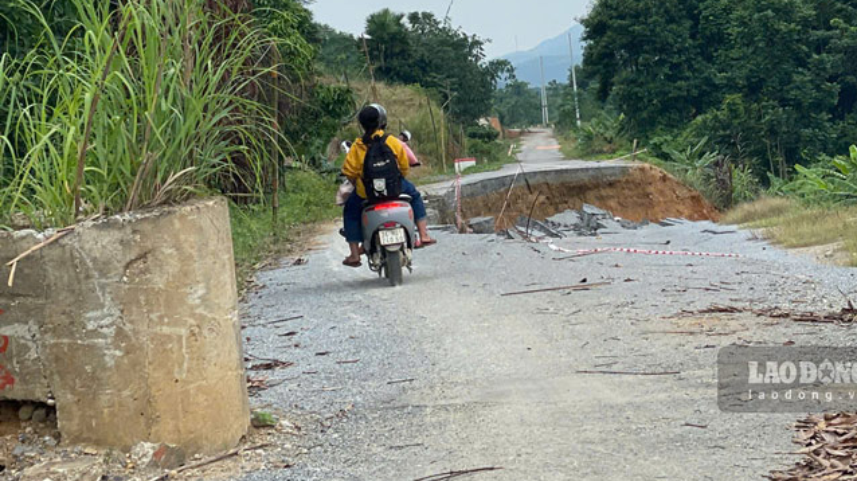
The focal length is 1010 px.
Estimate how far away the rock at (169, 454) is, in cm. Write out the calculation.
Edge pixels: (152, 457), (187, 457)
Actual size ≈ 14.3 cm
Apparent size = 187 − 152 = 35 px
Depth = focal length × actual size / apparent size = 1010 × 14.3 / 35 = 412.7 cm
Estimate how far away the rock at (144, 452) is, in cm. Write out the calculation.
Edge pixels: (127, 453), (155, 453)
Actual size ≈ 11.6 cm
Apparent size = 155 − 127 = 28 px
Depth = focal length × actual size / apparent size = 1010 × 11.6 / 28 = 418.4 cm
